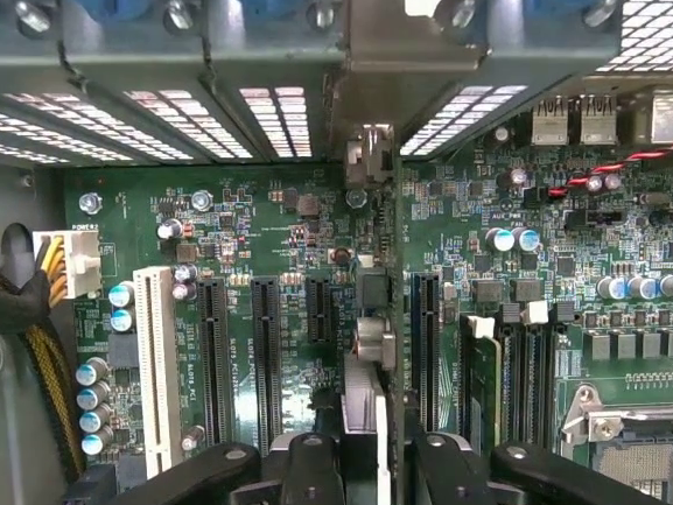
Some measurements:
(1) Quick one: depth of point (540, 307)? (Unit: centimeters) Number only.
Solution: 16.4
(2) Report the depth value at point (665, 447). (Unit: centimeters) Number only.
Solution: 18.4
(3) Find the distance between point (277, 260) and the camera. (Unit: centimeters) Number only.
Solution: 17.7
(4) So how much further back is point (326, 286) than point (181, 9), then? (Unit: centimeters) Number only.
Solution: 10.4
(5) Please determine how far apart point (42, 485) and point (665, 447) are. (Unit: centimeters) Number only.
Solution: 24.4
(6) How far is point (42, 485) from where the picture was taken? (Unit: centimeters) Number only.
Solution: 16.3
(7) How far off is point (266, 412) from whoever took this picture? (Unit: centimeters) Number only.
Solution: 17.8
